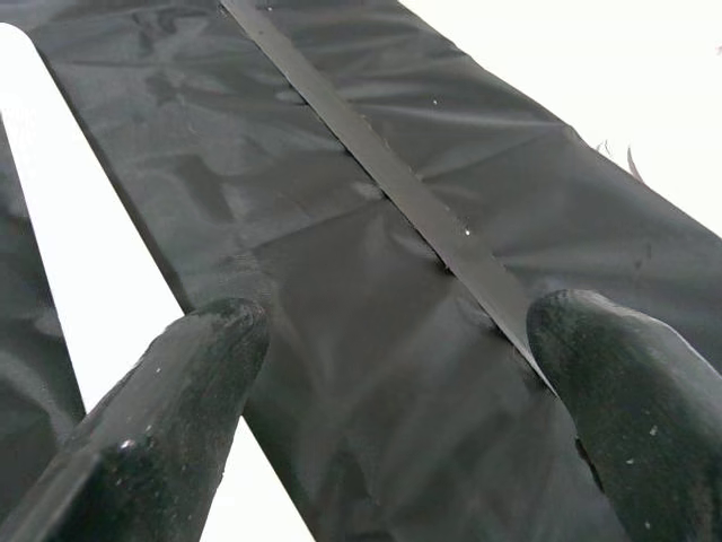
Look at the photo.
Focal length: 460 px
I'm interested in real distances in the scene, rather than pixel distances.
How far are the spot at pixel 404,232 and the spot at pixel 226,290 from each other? 8.4 centimeters
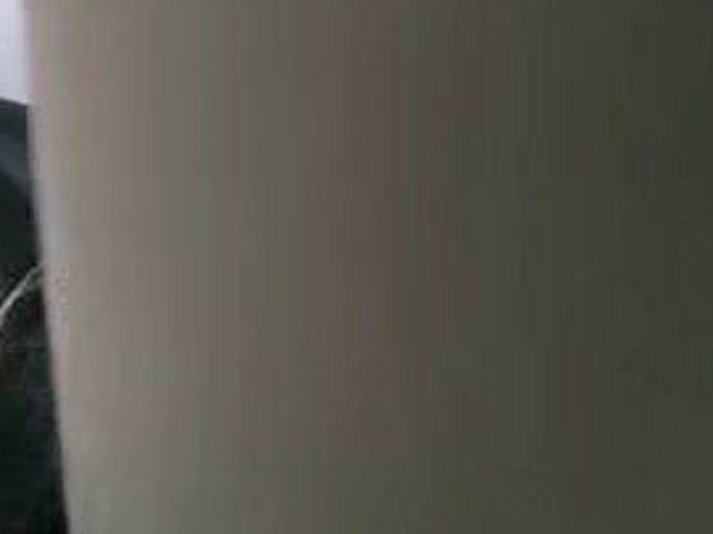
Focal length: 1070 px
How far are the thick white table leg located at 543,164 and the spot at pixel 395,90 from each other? 0.8 centimeters
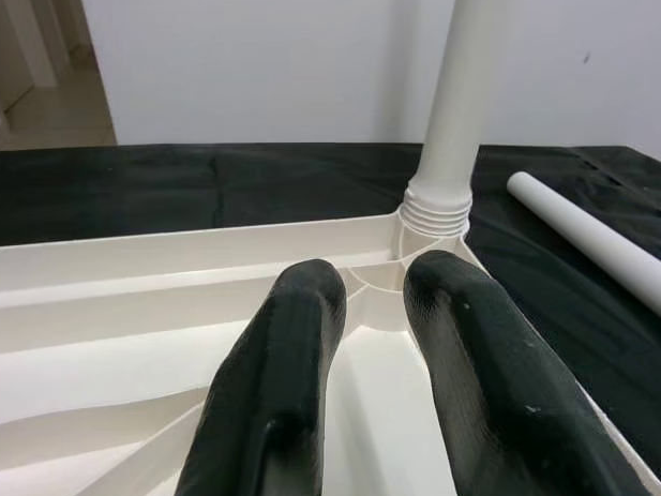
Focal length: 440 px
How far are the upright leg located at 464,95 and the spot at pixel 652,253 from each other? 28.2 centimeters
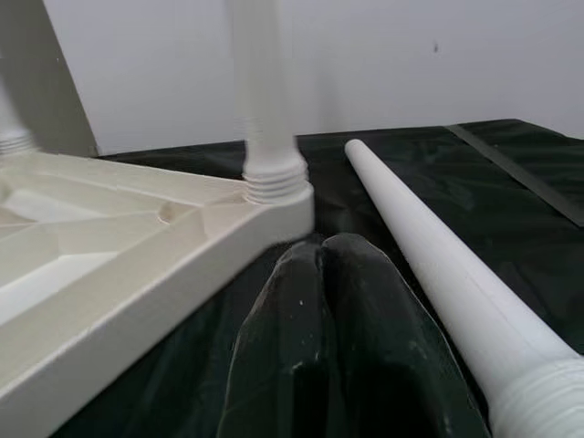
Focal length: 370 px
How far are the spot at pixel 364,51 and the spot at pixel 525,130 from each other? 23.6 centimeters
